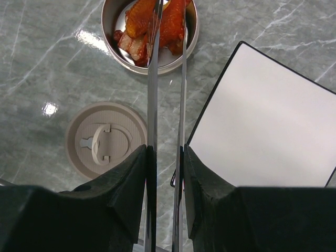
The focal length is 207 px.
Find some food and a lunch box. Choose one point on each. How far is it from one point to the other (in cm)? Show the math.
Food: at (139, 21), depth: about 23.4 cm
Lunch box: at (112, 50), depth: about 23.5 cm
Offset across the image: about 4.4 cm
Depth offset = 23.5 - 23.4 = 0.1 cm
Total distance = sqrt(offset across the image^2 + depth offset^2) = sqrt(4.4^2 + 0.1^2) = 4.4 cm
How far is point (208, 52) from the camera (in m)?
0.29
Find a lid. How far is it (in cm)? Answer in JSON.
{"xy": [105, 138], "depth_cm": 27.8}
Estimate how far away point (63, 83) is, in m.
0.29
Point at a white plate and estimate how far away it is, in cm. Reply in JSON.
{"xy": [262, 120], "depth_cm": 28.8}
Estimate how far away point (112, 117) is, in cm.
28.2
